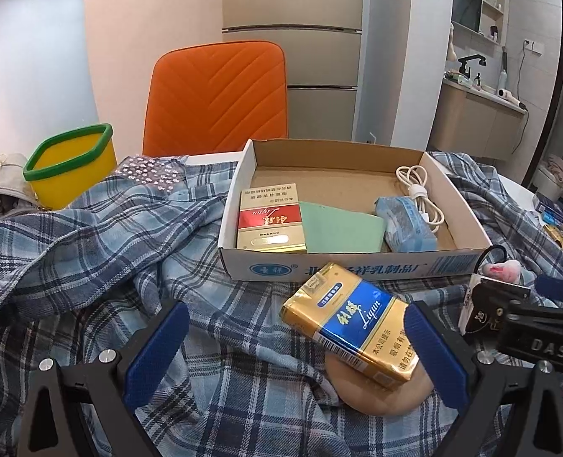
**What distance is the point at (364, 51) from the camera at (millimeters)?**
1187 millimeters

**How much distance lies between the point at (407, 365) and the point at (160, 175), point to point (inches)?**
13.0 inches

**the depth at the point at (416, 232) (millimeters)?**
206 millimeters

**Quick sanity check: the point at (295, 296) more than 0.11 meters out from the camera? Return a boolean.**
true

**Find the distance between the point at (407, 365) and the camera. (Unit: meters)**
0.113 meters

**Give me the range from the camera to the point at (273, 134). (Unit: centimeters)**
52.5 centimeters

